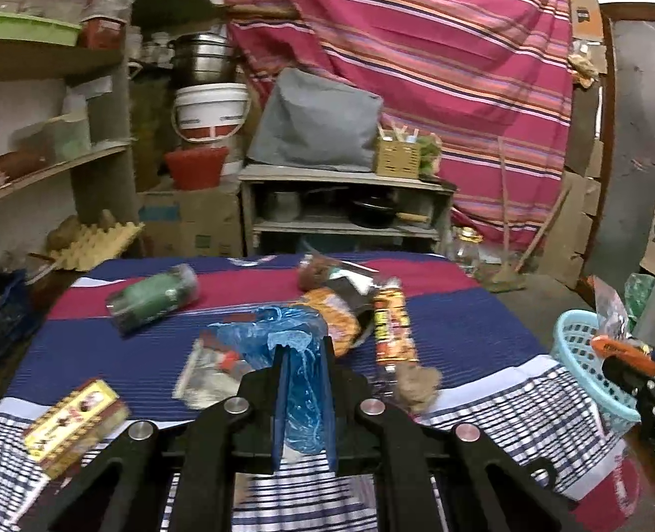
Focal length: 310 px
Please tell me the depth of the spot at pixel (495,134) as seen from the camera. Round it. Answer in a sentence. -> The distance from the camera to the spot at pixel (495,134) is 135 cm.
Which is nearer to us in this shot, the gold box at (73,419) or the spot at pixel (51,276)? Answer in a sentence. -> Of the gold box at (73,419) and the spot at pixel (51,276), the shallower in depth is the gold box at (73,419).
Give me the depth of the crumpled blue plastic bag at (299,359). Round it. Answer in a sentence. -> The estimated depth of the crumpled blue plastic bag at (299,359) from the camera is 11 cm.
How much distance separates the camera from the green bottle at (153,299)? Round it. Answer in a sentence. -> The green bottle at (153,299) is at a depth of 35 cm.
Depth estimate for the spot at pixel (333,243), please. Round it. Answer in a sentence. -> The spot at pixel (333,243) appears at a camera distance of 125 cm.
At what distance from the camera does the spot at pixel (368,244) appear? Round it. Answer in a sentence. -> From the lens, the spot at pixel (368,244) is about 133 cm away.
